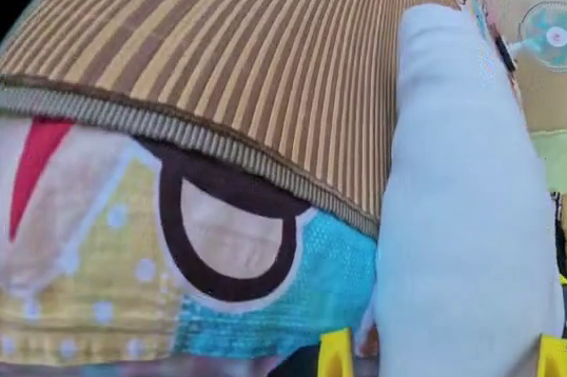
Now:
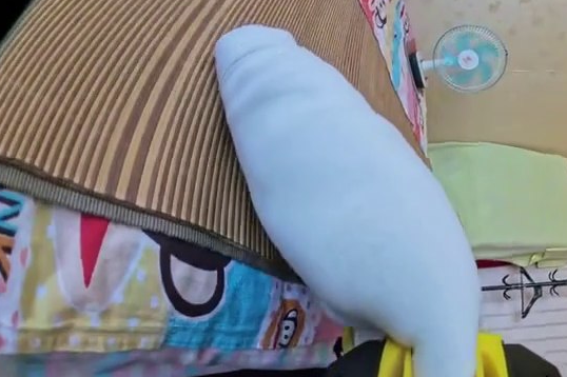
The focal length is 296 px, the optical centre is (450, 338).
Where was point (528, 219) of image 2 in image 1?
out of view
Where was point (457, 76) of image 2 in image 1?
[549, 55]
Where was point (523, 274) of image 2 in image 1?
out of view
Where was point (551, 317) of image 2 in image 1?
out of view
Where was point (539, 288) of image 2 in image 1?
out of view
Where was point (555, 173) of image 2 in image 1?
out of view
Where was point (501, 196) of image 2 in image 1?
out of view
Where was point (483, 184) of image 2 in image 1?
out of view
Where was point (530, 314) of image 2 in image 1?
out of view
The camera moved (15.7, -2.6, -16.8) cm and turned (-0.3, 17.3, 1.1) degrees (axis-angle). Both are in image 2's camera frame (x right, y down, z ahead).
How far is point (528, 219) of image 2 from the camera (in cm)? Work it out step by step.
Match in image 1: out of view, so can't triangulate
Depth by eye ~ 287.6 cm
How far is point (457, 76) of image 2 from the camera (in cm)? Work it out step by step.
Match in image 1: (549, 55)
Lens distortion: too large to triangulate
Depth by eye ~ 158.3 cm
